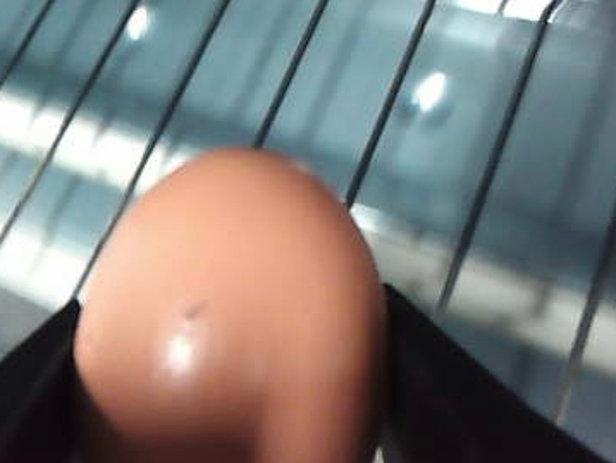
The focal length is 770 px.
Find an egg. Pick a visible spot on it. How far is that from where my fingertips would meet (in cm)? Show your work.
Where the fingertips would meet: at (233, 318), depth ~ 12.3 cm
Egg: at (231, 331), depth ~ 9.1 cm
Forward = object depth - fingertip depth = 9.1 - 12.3 = -3.2 cm
Right of the fingertips ~ 0.0 cm
Down from the fingertips ~ -0.6 cm
Distance = sqrt(forward**2 + right**2 + down**2) = sqrt((-3.2)**2 + 0.0**2 + (-0.6)**2) = 3.3 cm
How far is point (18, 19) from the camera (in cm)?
27.3
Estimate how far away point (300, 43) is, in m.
0.237
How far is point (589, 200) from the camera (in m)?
0.200
